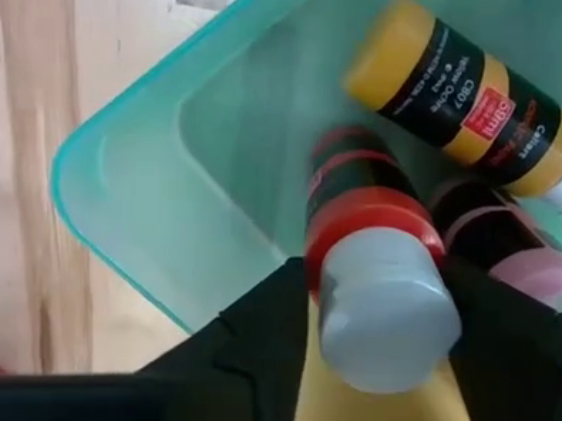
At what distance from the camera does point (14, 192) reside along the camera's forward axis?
190 millimetres

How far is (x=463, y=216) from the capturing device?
0.144 m

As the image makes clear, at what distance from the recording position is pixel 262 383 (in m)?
0.063

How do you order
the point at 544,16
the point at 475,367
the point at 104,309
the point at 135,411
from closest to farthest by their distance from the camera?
the point at 135,411 < the point at 475,367 < the point at 544,16 < the point at 104,309

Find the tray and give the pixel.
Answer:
(130, 192)

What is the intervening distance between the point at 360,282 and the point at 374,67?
0.072m

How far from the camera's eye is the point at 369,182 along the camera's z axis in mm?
115

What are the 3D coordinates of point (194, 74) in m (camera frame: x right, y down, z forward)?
(-0.030, -0.047, 0.165)

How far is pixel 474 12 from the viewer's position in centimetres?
15.0

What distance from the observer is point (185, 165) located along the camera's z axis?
0.180 m

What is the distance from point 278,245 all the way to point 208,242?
0.092ft

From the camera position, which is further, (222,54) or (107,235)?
(222,54)

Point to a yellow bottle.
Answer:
(477, 98)

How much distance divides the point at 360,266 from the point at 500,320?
0.027m

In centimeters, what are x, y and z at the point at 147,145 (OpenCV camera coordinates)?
(-4.9, -2.4, 17.7)

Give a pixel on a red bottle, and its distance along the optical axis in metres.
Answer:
(363, 256), 0.090 metres

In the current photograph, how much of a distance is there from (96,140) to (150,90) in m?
0.056

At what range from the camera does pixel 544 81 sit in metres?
0.158

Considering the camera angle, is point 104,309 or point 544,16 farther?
point 104,309

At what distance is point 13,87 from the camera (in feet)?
0.566
